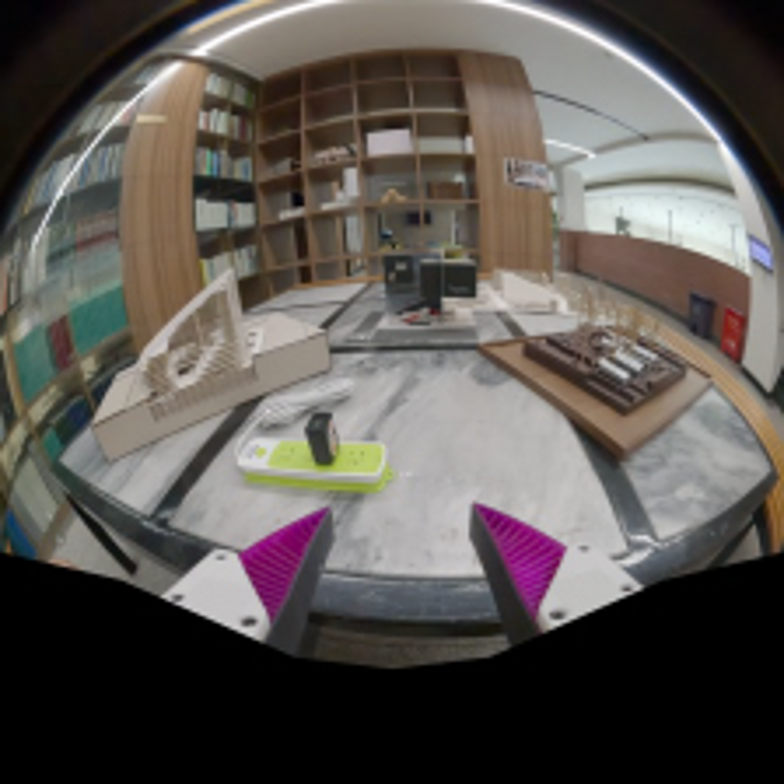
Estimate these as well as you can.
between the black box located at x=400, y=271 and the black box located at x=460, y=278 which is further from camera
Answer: the black box located at x=400, y=271
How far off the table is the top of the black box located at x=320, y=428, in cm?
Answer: It reaches 8.3 cm.
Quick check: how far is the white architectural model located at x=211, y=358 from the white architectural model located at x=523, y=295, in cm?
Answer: Looks like 113.4 cm.
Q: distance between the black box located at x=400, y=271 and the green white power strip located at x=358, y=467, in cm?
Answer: Around 75.3 cm.
